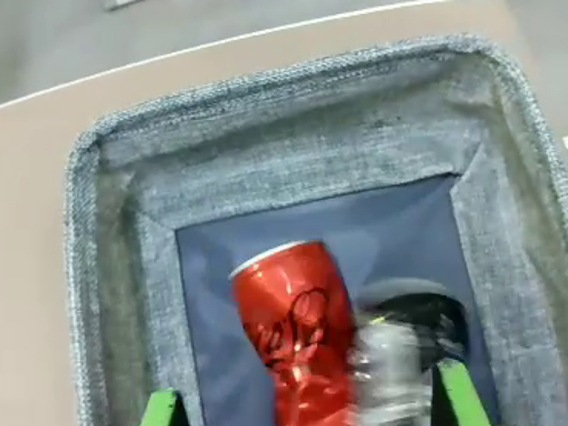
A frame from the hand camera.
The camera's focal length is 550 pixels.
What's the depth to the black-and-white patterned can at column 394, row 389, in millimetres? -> Around 214 millimetres.
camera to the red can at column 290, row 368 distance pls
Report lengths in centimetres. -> Around 22.7 centimetres.
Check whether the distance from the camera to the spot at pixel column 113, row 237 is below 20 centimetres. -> No.
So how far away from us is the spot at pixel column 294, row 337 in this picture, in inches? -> Around 9.0 inches.
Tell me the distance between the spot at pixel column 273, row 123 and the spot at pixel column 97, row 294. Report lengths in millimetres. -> Around 113 millimetres.
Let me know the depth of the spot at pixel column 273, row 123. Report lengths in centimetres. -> Around 25.8 centimetres.
